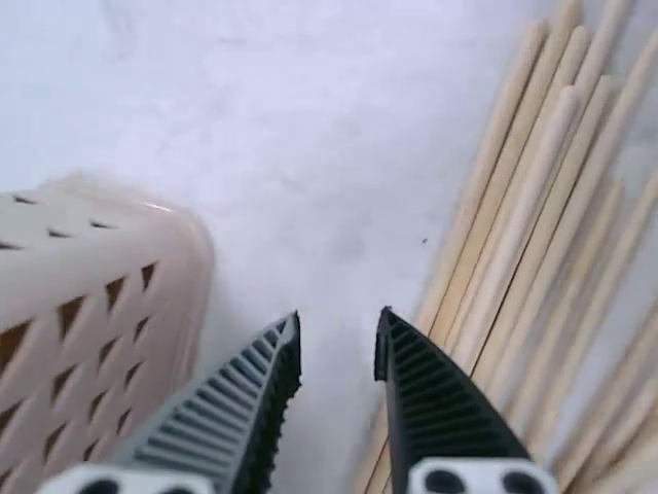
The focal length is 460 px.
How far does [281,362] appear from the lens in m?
0.114

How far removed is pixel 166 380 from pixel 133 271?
0.181 feet

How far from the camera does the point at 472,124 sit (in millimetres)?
146

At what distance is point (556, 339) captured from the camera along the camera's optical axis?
0.499 feet

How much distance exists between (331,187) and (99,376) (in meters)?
0.090

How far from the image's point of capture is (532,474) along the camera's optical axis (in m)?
0.072

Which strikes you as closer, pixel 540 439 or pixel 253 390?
pixel 253 390

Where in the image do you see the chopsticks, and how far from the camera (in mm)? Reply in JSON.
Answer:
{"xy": [529, 220], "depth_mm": 147}

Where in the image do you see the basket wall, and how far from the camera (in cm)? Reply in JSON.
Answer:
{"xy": [87, 310], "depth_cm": 11.6}

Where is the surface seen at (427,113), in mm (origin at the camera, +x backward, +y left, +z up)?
(-149, -31, 43)

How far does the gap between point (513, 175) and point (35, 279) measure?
0.133 meters

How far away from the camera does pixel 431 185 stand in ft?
0.498

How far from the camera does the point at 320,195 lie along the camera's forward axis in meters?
0.160

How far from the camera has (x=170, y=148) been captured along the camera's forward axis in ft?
0.553

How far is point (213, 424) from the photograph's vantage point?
0.089 m

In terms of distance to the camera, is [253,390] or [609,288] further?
[609,288]

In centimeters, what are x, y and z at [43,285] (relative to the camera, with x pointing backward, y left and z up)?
(-10.3, 6.3, -0.8)
